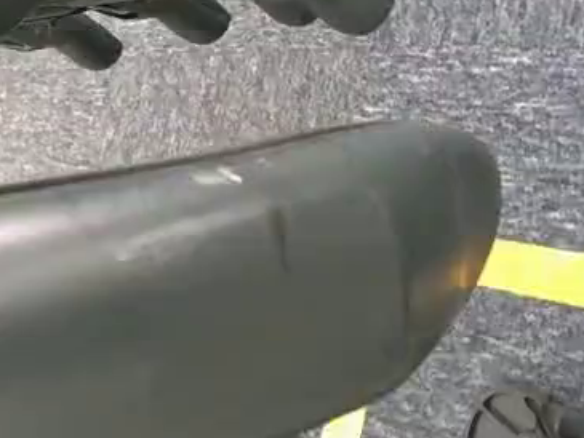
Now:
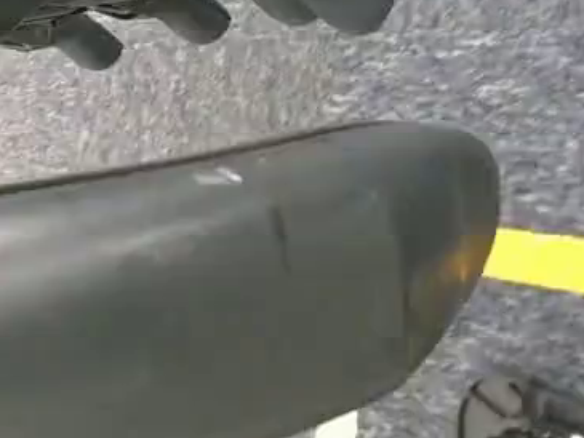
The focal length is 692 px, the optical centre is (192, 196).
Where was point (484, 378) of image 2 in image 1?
[497, 392]
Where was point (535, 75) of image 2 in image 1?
[570, 95]
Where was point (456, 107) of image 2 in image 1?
[488, 122]
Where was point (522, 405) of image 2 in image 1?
[536, 420]
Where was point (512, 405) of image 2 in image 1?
[526, 420]
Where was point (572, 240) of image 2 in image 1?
out of view
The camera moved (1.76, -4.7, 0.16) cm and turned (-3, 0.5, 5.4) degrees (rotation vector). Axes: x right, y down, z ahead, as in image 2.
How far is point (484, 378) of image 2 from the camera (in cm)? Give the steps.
Match in image 1: (497, 392)
Lens distortion: small
With the camera's turn undone = (497, 392) rotated by (3, -0.5, -5.4) degrees = (501, 324)
Disparity in y = 324 − 378 = -54 px
Pixels from centre = 324 − 196 = 128 px
Depth = (focal length × move down − pixels from centre × move ahead) ÷ disparity = (692 × (-4.7) − 128 × 0.16) ÷ (-54) = (-3252.4 − 20.48) ÷ (-54) = -3272.88 ÷ (-54) = 60.6 cm
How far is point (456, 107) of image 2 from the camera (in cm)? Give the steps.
Match in image 1: (488, 122)
Lens distortion: small
With the camera's turn undone = (488, 122) rotated by (3, -0.5, -5.4) degrees = (473, 58)
Disparity in y = 58 − 107 = -49 px
Pixels from centre = 58 − 196 = -138 px
Depth = (focal length × move down − pixels from centre × move ahead) ÷ disparity = (692 × (-4.7) − (-138) × 0.16) ÷ (-49) = (-3252.4 − (-22.08)) ÷ (-49) = -3230.32 ÷ (-49) = 65.9 cm
